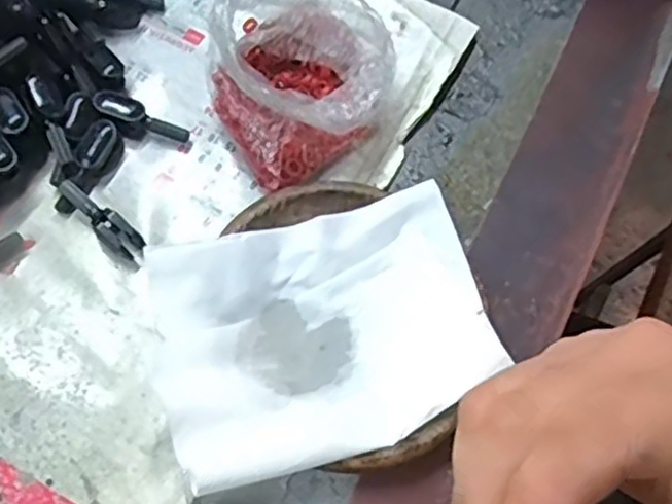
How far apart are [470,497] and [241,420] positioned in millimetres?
96

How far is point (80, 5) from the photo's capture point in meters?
0.322

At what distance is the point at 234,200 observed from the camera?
0.309 m

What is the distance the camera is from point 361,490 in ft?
0.888

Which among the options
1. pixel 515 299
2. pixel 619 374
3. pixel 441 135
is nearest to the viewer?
pixel 619 374

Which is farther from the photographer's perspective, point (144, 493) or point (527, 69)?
point (527, 69)

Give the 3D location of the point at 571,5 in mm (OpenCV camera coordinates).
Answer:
(116, -121, 364)

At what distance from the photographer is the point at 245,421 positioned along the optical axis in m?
0.252

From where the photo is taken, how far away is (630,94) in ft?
1.132

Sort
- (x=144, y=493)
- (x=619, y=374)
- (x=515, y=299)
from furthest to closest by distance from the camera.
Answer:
(x=515, y=299) → (x=144, y=493) → (x=619, y=374)

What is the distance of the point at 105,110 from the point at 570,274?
21.1cm

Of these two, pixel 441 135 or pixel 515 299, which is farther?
pixel 441 135

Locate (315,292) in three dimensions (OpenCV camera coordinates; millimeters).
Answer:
(-8, 17, 288)

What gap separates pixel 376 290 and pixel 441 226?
1.48 inches

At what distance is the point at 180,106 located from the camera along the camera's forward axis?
0.324 m

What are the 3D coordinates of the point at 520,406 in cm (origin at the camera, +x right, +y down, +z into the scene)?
(4.8, 4.1, 18.7)

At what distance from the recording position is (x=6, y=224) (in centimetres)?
29.6

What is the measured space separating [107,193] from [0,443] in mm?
111

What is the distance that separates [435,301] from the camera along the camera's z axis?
0.285 m

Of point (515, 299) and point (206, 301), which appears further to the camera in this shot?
point (515, 299)

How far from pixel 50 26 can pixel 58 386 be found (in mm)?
155

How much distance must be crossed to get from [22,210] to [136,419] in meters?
0.105

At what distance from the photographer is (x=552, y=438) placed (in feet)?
0.562
